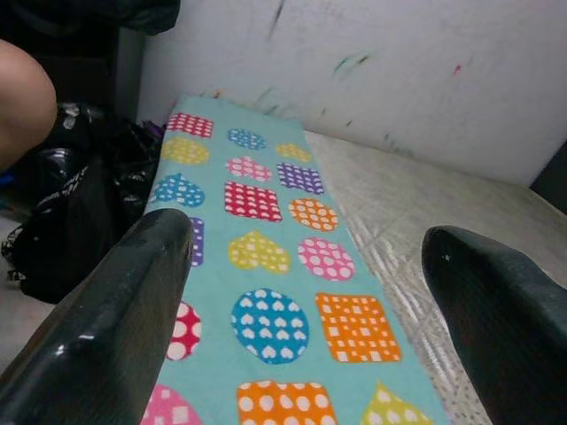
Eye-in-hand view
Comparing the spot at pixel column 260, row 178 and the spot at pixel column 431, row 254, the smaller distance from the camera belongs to the spot at pixel column 431, row 254.
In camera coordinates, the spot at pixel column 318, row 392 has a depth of 0.49 m.
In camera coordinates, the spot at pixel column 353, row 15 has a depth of 1.22 m.
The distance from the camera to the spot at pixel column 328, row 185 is 1.04 m.
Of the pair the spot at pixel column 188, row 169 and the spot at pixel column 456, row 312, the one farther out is the spot at pixel column 188, row 169.
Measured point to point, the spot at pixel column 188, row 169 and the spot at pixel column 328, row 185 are 0.40 m apart.
